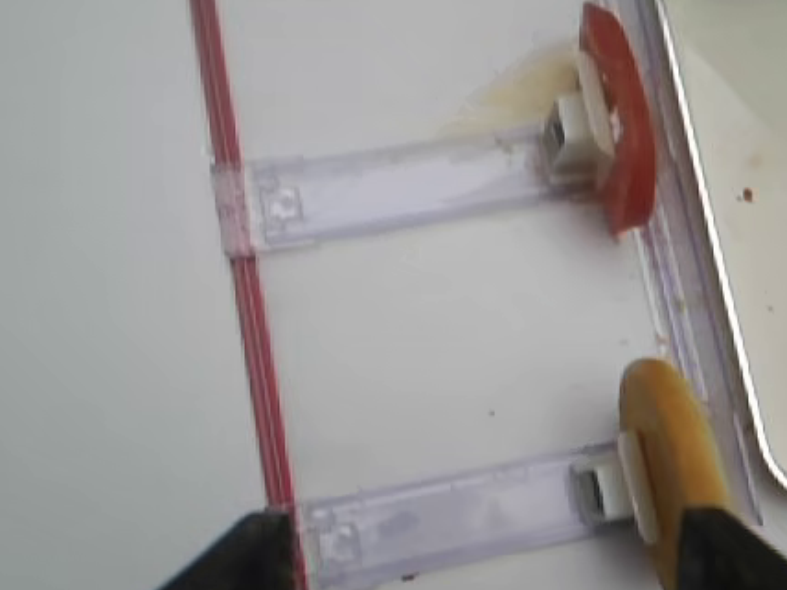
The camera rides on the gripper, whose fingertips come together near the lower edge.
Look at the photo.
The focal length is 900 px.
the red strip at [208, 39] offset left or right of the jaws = Left: 11.2 centimetres
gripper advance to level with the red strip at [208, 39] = 29.9 centimetres
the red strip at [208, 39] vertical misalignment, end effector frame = Up: 5.8 centimetres
